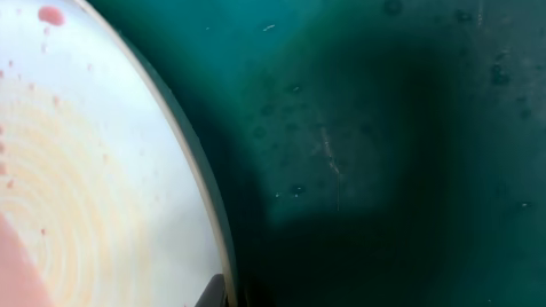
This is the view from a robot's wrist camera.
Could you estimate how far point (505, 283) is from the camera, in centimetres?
8.0
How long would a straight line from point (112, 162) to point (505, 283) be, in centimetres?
10.0
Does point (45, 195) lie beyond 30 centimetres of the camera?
No
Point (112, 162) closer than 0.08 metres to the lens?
No
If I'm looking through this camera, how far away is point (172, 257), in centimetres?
10.1
